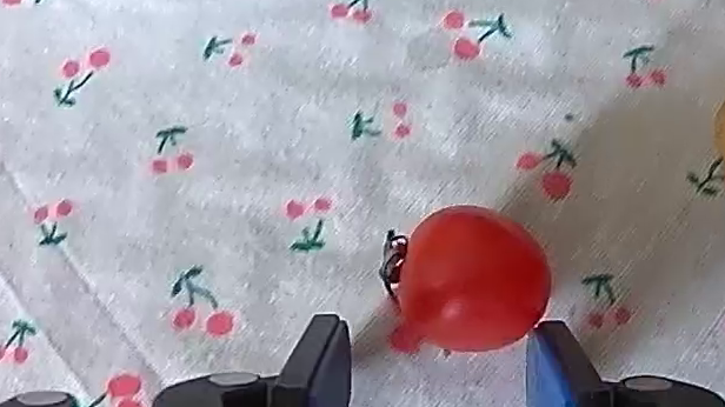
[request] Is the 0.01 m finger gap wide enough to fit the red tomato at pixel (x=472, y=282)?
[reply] no
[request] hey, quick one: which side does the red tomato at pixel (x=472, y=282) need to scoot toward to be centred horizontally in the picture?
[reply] left
